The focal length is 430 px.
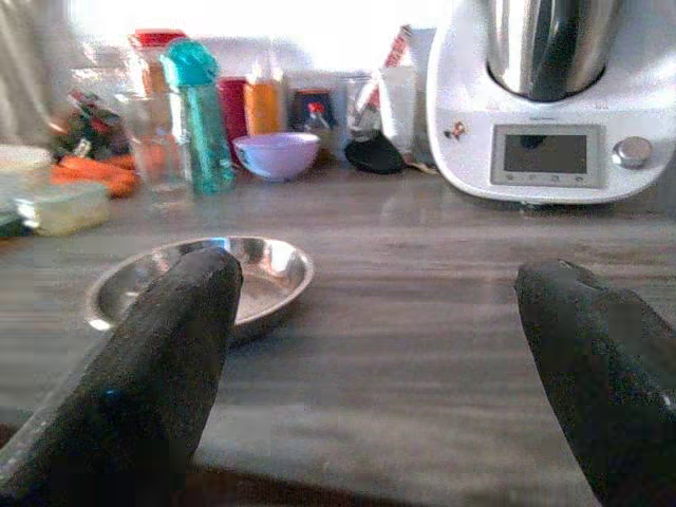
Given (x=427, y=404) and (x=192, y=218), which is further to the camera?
(x=192, y=218)

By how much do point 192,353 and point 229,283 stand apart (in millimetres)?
23

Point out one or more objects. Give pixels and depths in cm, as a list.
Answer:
- dish [266,283]: 30.9 cm

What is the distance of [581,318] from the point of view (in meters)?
0.075

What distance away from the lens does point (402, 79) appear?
714 mm

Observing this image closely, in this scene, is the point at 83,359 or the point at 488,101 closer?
the point at 83,359

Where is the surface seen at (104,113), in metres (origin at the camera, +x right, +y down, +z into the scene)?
(-0.437, -0.257, 0.799)

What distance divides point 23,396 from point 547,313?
0.841 feet

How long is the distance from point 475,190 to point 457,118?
106 millimetres

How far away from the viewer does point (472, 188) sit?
0.481 metres

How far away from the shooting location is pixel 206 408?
8.0cm

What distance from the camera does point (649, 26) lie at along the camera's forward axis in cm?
48.5

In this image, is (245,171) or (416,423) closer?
(416,423)

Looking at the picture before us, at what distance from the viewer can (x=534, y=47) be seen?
0.503m

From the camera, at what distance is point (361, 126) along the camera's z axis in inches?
27.72

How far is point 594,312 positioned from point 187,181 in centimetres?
57.5

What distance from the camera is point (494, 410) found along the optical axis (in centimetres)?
20.0

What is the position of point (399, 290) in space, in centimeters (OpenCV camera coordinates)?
(4.4, 2.9, 30.4)
